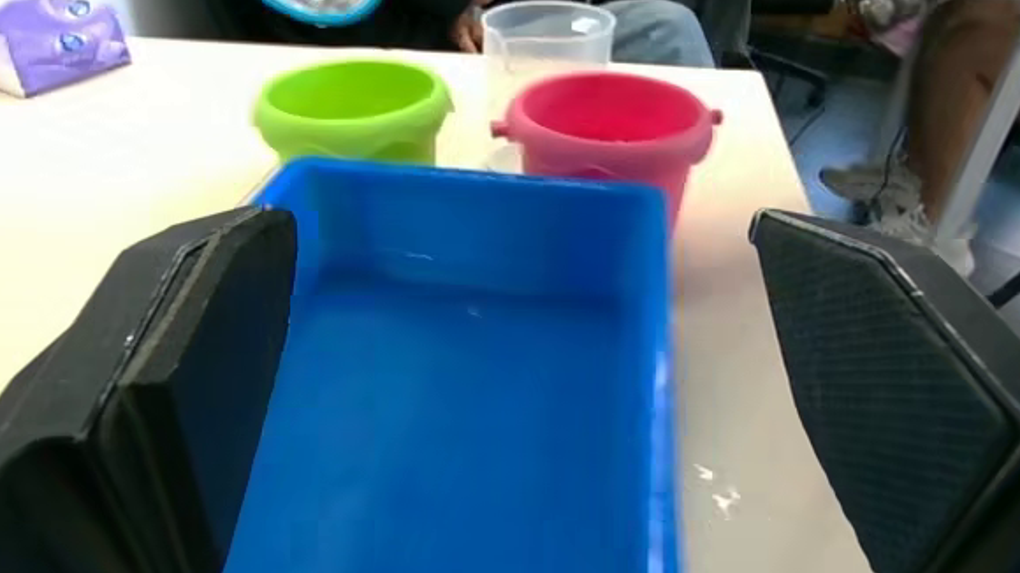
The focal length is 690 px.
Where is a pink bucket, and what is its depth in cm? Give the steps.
Position in the image: (595, 125)
Opposite edges: (515, 96), (693, 163)
Size in pixels = sqrt((693 - 515)^2 + (163 - 96)^2) = 190 px
Physical size: about 10.8 cm
Depth = focal length * physical size / size in pixels = 690 * 10.8 / 190 = 39.2 cm
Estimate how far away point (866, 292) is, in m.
0.072
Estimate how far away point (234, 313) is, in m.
0.071
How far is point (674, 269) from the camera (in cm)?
40.3
